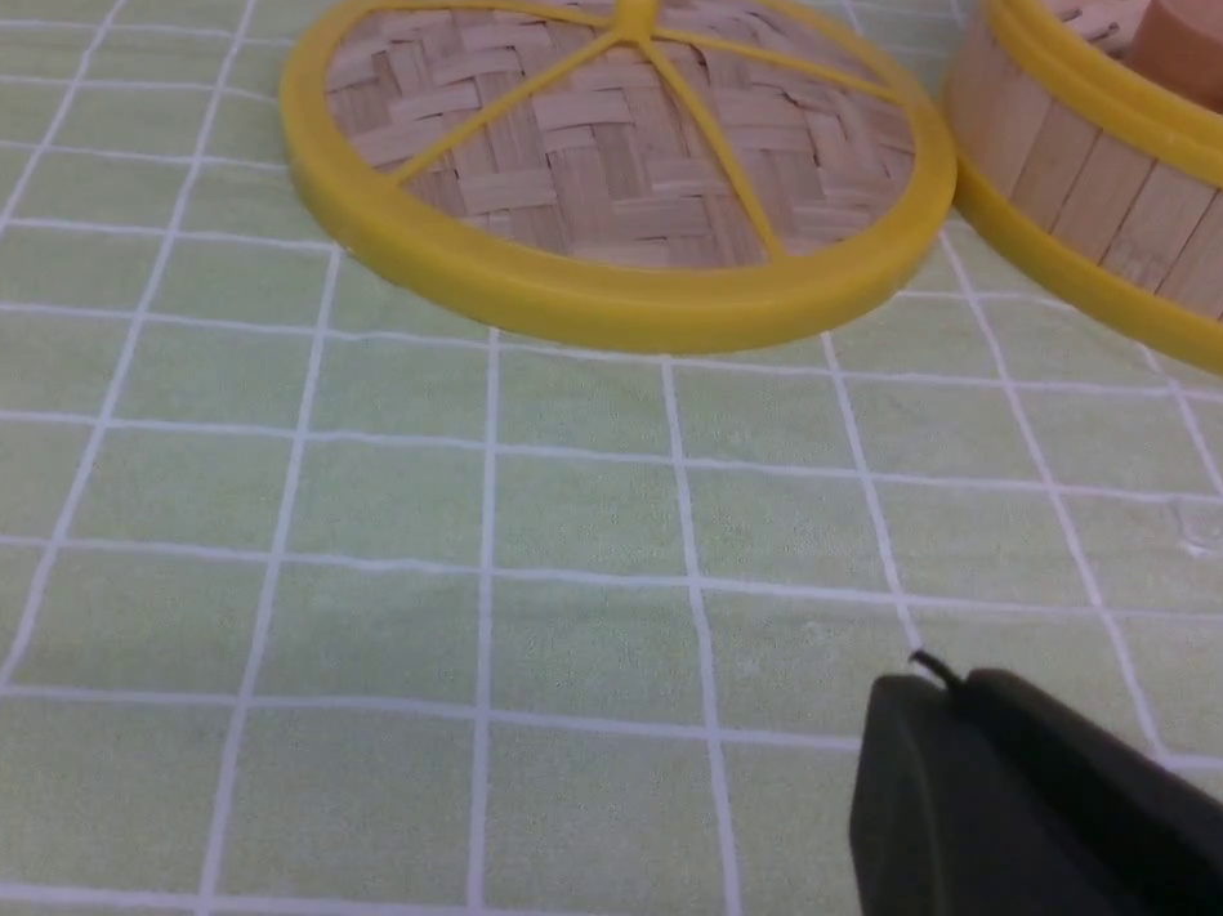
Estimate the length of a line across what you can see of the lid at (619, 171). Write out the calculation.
Actual span: about 20.8 cm
Edge pixels: (291, 171), (954, 171)
Span in the image = 954 - 291 = 663 px
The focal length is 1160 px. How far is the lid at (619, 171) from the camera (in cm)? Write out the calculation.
Distance = focal length * actual span / span in the image = 1160 * 20.8 / 663 = 36.4 cm
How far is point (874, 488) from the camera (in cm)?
29.2
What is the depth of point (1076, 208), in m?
0.346
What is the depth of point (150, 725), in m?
0.226
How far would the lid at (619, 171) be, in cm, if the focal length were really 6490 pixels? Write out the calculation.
Distance = focal length * actual span / span in the image = 6490 * 20.8 / 663 = 203.6 cm
